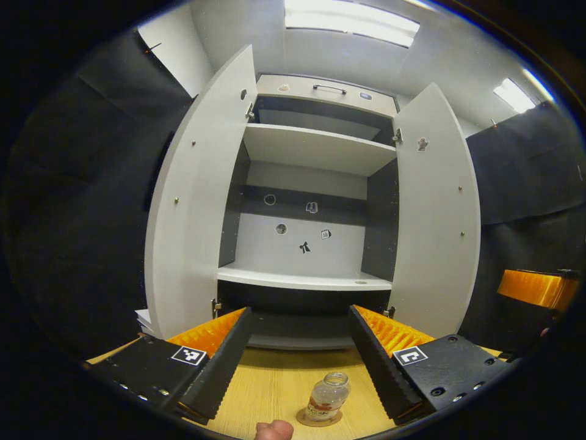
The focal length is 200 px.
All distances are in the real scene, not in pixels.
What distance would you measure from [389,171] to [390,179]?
4.0 cm

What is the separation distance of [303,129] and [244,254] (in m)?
0.501

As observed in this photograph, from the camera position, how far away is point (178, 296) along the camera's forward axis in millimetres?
224

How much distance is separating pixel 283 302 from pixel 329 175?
22.27 inches

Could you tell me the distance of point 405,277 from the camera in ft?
1.298

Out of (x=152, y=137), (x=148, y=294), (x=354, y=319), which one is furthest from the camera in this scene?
(x=152, y=137)

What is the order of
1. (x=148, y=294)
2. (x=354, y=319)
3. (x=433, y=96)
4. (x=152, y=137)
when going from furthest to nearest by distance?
1. (x=152, y=137)
2. (x=433, y=96)
3. (x=148, y=294)
4. (x=354, y=319)

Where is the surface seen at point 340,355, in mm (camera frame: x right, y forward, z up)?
(164, 522, -551)

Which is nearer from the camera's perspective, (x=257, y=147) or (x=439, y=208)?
(x=439, y=208)

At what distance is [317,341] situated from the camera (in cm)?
42.7

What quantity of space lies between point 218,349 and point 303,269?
622 millimetres

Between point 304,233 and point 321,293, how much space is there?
261 mm

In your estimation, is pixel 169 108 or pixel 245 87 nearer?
pixel 245 87

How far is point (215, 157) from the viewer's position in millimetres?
319

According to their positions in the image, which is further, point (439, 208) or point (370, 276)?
point (370, 276)

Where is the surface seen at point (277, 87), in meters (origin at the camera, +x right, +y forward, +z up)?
(-0.056, 0.490, 0.485)

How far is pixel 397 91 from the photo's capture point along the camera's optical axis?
149.8 centimetres

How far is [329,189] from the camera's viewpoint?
708 millimetres

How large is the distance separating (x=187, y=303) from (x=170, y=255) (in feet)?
0.354

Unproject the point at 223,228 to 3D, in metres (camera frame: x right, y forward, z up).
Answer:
(-0.182, 0.485, -0.026)

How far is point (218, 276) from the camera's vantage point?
1.312 ft

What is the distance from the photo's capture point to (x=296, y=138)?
51.7 cm

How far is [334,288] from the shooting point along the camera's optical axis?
0.416 metres
